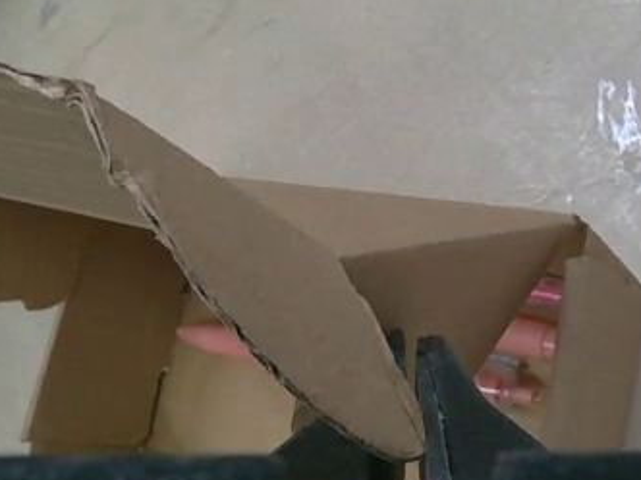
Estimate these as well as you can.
If I'm looking through this camera, how far away is pixel x=325, y=72? Roughly is fine.
Answer:
32 centimetres.
the camera and pixel x=8, y=290 more than 57 centimetres apart?
Answer:
No.
What distance is there between pixel x=535, y=182 and pixel x=8, y=290? Roughly is fine.
Answer:
17 centimetres.
Please identify which of pixel x=535, y=182 and pixel x=408, y=330 is nearest the camera.
Answer:
Pixel x=408, y=330.
